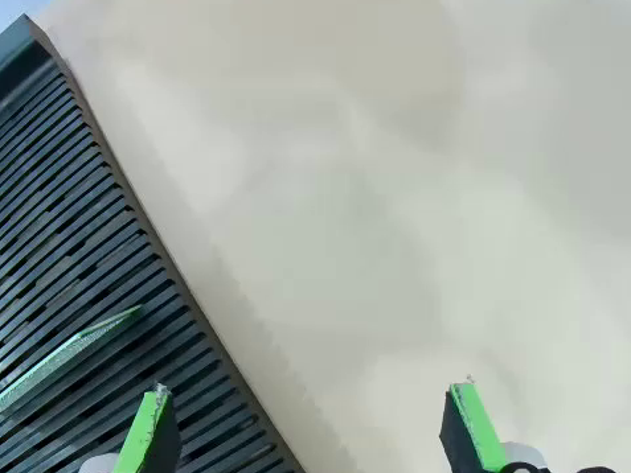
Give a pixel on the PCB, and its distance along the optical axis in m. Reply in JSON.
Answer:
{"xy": [41, 381], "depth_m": 0.228}

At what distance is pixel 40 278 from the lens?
0.242 m

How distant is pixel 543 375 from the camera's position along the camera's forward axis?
0.226m

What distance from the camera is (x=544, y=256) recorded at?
23.8cm

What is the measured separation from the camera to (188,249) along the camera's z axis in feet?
0.840

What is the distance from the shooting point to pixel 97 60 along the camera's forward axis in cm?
28.7

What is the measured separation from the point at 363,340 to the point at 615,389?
0.481 feet

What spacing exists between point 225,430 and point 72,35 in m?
0.285

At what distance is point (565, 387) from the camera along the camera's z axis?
8.80 inches

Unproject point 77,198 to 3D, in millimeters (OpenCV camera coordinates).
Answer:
(-133, -23, 247)

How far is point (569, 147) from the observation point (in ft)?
0.813

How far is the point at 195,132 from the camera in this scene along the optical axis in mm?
269

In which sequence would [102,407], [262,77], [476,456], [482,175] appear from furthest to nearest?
[262,77] → [482,175] → [102,407] → [476,456]

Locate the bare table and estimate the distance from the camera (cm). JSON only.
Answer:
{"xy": [447, 139], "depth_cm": 25.5}

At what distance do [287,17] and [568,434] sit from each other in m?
0.293

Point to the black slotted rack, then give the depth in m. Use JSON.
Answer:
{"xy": [12, 233], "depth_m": 0.247}

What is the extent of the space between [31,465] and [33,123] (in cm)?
20.7

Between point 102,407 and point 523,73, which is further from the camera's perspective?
point 523,73

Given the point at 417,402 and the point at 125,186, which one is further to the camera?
the point at 125,186

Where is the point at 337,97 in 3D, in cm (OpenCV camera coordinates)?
(1.3, -7.9, 26.5)
